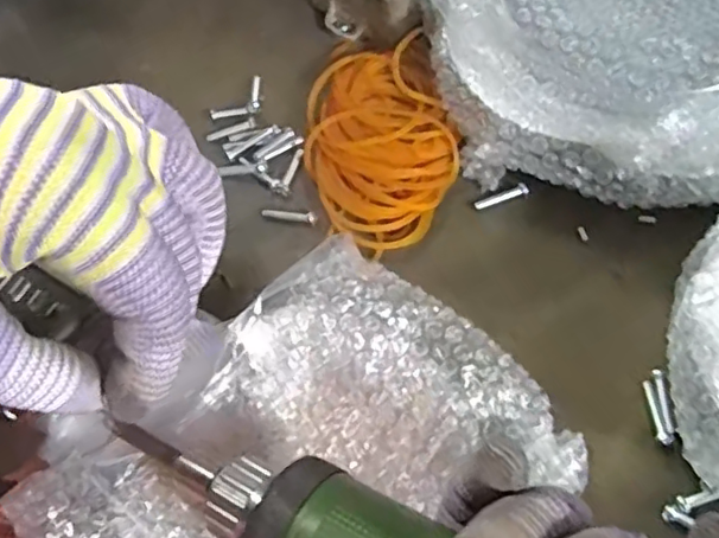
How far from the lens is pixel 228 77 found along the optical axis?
333 mm

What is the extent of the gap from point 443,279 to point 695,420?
104 millimetres

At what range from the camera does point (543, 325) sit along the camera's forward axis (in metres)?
0.27

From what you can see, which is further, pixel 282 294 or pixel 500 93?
pixel 500 93

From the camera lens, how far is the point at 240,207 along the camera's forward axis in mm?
305

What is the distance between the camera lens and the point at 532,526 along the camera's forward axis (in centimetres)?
16.8

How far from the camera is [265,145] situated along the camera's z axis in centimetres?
31.1

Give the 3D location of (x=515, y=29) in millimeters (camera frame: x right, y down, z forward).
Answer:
(58, -89, 266)

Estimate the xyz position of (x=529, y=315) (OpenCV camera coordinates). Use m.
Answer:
(0.066, 0.018, 0.276)

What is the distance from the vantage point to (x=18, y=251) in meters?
0.18

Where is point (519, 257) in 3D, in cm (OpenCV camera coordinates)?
(6.4, -0.5, 28.8)

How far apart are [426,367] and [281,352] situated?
50 mm

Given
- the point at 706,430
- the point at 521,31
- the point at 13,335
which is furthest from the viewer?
the point at 521,31

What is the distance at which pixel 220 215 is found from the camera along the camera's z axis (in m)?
0.24

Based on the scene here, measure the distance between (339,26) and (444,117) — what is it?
7.9cm

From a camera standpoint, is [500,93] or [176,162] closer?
[176,162]

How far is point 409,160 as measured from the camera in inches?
11.58

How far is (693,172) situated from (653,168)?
14 mm

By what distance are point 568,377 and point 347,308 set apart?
0.287ft

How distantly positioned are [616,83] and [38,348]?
0.686ft

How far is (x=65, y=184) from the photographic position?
17.5 centimetres

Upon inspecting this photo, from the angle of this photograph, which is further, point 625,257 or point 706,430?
point 625,257

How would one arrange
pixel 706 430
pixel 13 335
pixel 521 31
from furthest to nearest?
pixel 521 31, pixel 706 430, pixel 13 335
